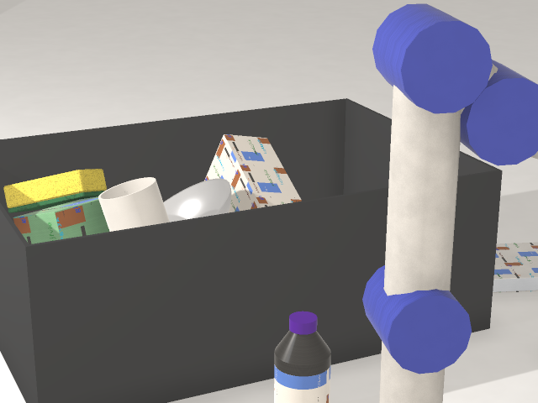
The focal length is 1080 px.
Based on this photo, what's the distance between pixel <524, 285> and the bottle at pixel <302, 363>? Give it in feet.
1.7
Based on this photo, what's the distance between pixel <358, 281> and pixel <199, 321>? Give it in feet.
0.7
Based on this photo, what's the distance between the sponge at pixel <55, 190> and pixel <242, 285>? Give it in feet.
1.0
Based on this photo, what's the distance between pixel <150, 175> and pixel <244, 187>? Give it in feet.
0.8
